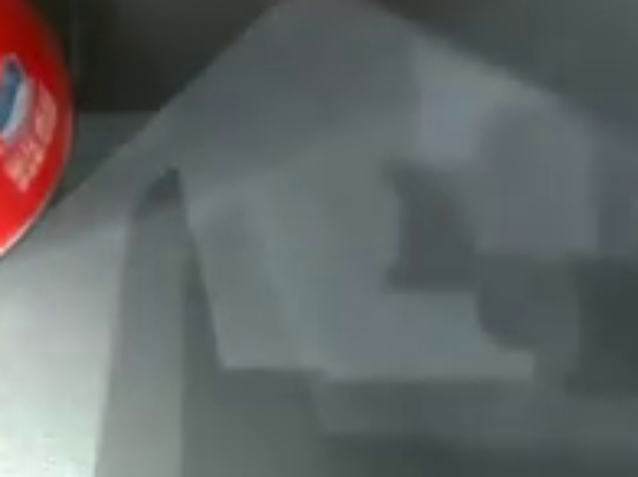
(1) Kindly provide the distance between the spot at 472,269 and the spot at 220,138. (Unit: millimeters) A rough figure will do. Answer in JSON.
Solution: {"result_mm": 55}
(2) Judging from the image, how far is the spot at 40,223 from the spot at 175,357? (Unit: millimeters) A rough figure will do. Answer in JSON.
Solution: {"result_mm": 37}
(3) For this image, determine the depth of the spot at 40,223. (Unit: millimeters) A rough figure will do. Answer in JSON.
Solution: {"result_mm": 206}
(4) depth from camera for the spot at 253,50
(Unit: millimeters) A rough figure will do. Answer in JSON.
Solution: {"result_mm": 217}
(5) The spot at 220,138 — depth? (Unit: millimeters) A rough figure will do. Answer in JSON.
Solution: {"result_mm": 212}
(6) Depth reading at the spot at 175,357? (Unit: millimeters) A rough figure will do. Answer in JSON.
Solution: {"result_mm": 200}
